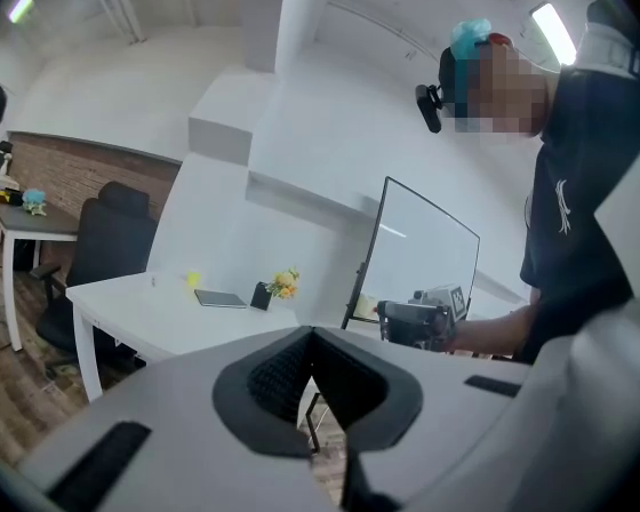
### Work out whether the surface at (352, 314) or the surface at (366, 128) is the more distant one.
The surface at (366, 128)

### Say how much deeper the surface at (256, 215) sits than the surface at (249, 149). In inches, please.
10.4 in

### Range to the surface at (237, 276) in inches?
40.0 in

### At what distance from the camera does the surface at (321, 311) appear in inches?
46.5 in

